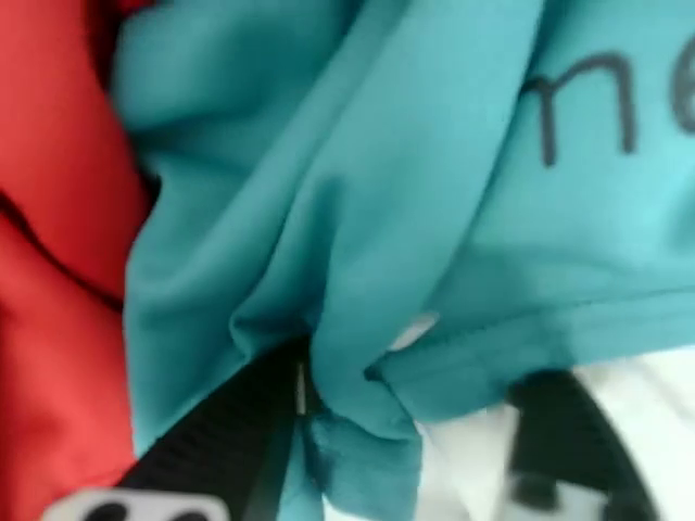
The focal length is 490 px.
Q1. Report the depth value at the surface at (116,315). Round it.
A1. 13 centimeters or so.

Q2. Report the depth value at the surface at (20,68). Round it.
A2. 10 centimeters or so.

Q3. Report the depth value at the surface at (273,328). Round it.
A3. 12 centimeters or so.

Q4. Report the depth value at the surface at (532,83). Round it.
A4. 10 centimeters or so.

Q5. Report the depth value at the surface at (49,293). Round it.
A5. 12 centimeters or so.

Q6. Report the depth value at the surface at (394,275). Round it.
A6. 11 centimeters or so.

